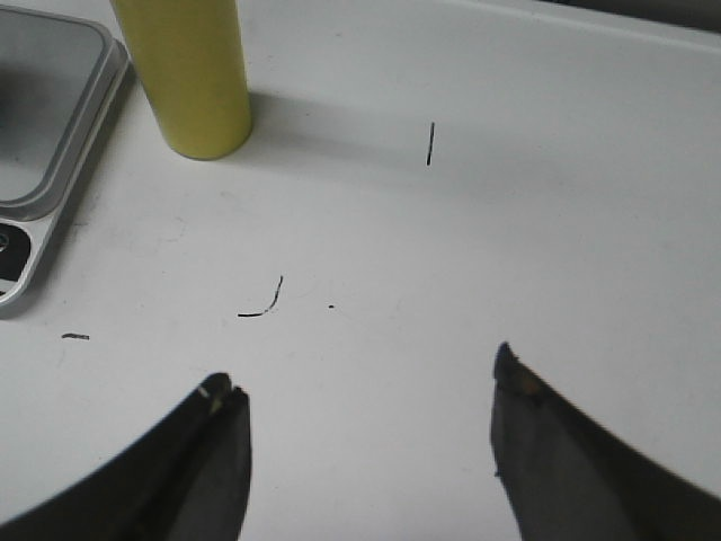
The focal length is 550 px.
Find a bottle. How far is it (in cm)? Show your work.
Pixel: (189, 73)
Edges: (141, 83), (245, 69)
Apparent size = √((245 − 141)² + (83 − 69)²) = 105 px
Real size ≈ 6.0 cm
Distance = focal length × real size ÷ apparent size = 550 × 6.0 ÷ 105 = 31.4 cm
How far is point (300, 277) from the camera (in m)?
0.351
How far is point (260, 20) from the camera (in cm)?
44.0
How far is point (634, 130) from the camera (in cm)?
42.6
